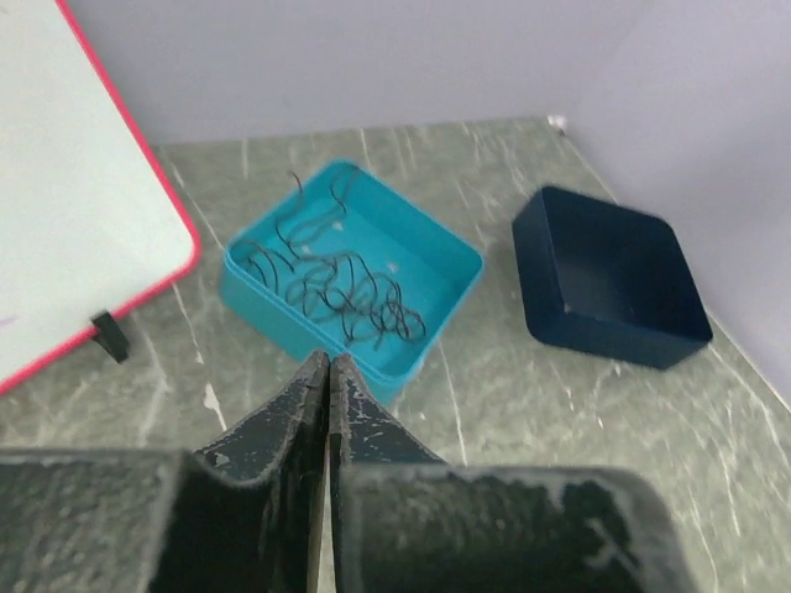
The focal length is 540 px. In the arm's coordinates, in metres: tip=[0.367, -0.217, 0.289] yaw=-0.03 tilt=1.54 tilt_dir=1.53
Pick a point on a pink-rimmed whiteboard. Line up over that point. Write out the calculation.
Pink-rimmed whiteboard: at (10, 222)
Where the gripper would land: (231, 562)
Gap right in the picture ≈ -0.181 m
Gap up in the picture ≈ 0.176 m
Picture right, in the arm's axes = (cos(yaw), sin(yaw)) = (cos(-0.03), sin(-0.03)) = (1.000, -0.030)
Picture up, in the arm's axes = (-sin(yaw), cos(yaw)) = (0.030, 1.000)
Move = gap right × picture right + gap up × picture up = -0.181 × (1.000, -0.030) + 0.176 × (0.030, 1.000) = (-0.176, 0.181) m
Target = tip + move = (0.367, -0.217) + (-0.176, 0.181) = (0.191, -0.036) m
Distance to move = √((-0.176)² + 0.181²) = 0.252 m
Lined up before moving (within 0.02 m)? 0.252 ≥ 0.02, so no
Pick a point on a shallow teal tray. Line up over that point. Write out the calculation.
Shallow teal tray: at (407, 247)
Where the gripper would land: (231, 562)
Gap right in the picture ≈ 0.137 m
Gap up in the picture ≈ 0.310 m
Picture right, in the arm's axes = (cos(yaw), sin(yaw)) = (cos(-0.03), sin(-0.03)) = (1.000, -0.030)
Picture up, in the arm's axes = (-sin(yaw), cos(yaw)) = (0.030, 1.000)
Move = gap right × picture right + gap up × picture up = 0.137 × (1.000, -0.030) + 0.310 × (0.030, 1.000) = (0.146, 0.306) m
Target = tip + move = (0.367, -0.217) + (0.146, 0.306) = (0.513, 0.089) m
Distance to move = √(0.146² + 0.306²) = 0.339 m
Lined up before moving (within 0.02 m)? 0.339 ≥ 0.02, so no
